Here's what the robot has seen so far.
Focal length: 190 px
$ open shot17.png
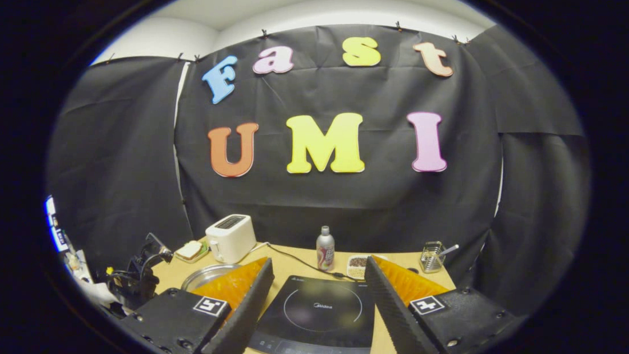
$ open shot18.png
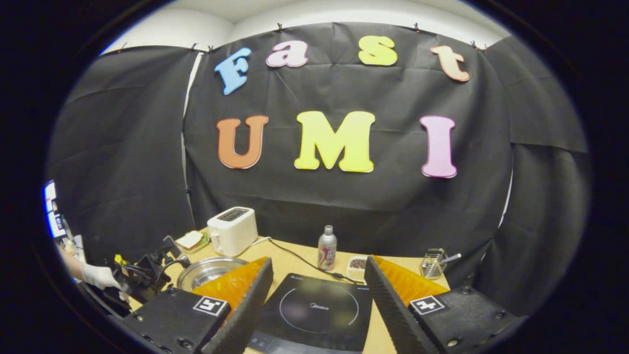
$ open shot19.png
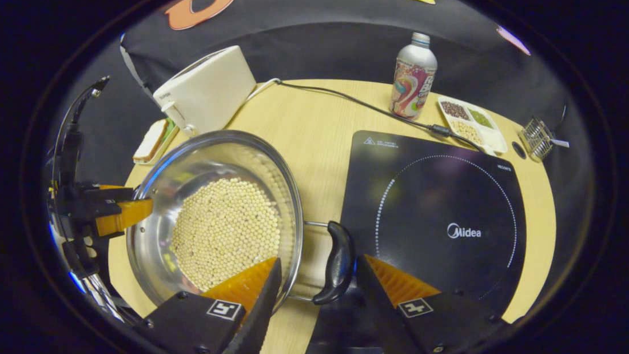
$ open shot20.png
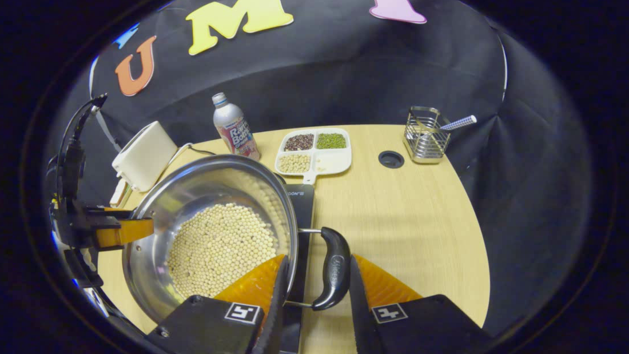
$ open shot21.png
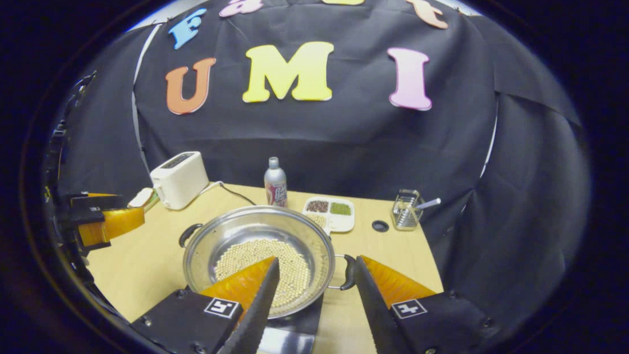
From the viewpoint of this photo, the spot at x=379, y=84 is 561 mm away.
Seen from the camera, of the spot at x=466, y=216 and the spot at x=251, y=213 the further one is the spot at x=466, y=216.
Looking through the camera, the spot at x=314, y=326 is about 214 mm away.
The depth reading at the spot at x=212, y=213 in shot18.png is 996 mm.
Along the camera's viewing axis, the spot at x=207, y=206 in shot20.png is 250 mm out.
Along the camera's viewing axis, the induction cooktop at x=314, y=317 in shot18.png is 324 mm out.
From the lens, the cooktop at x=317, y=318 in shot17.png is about 320 mm away.
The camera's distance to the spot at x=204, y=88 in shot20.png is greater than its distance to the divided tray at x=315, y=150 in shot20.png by 84 mm.
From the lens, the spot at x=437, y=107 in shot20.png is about 466 mm away.
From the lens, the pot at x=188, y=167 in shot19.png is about 214 mm away.
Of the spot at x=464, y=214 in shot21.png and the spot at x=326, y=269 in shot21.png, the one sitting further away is the spot at x=464, y=214 in shot21.png.
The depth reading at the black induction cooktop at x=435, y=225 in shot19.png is 152 mm.
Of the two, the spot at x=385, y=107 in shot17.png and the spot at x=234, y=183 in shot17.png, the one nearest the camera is the spot at x=385, y=107 in shot17.png.
